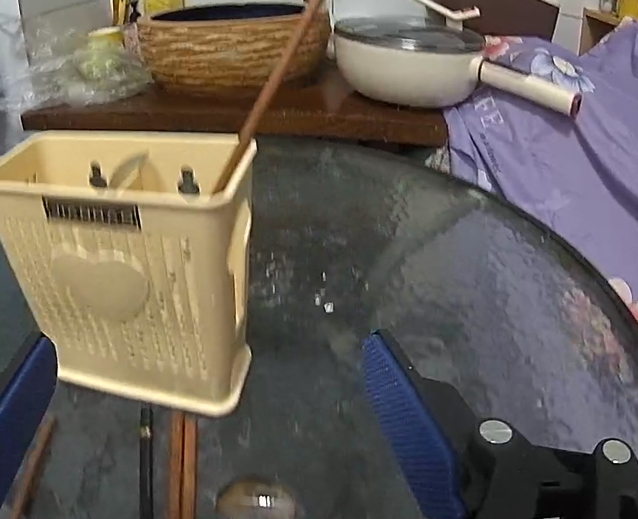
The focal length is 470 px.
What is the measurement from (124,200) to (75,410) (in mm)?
167

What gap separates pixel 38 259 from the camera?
0.728 feet

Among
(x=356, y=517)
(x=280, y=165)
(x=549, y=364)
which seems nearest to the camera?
(x=356, y=517)

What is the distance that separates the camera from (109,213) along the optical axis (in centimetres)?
19.7

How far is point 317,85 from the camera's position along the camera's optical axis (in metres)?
0.884

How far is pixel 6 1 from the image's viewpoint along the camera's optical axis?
0.671 metres

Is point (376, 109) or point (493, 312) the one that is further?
point (376, 109)

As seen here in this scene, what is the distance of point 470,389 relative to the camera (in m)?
0.314

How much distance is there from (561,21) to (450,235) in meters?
0.959

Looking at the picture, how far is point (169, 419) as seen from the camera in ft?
0.902

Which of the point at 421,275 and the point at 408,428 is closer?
the point at 408,428

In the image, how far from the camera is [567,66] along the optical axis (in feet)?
2.241

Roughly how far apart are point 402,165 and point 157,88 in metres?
0.534

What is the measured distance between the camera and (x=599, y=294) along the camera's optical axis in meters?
0.399

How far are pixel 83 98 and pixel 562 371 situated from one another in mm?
886

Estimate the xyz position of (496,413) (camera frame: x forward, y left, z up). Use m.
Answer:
(0.297, -0.126, -0.105)

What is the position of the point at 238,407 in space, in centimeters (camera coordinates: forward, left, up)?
(29.1, 4.8, -9.6)

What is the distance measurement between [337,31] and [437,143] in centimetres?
25.9

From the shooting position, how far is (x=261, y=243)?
0.444 metres

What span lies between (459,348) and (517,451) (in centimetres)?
27.9

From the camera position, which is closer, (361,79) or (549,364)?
(549,364)

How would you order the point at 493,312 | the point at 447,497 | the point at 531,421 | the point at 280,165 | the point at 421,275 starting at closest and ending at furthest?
the point at 447,497, the point at 531,421, the point at 493,312, the point at 421,275, the point at 280,165

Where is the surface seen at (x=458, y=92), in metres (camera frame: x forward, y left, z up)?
(0.740, -0.247, 0.270)
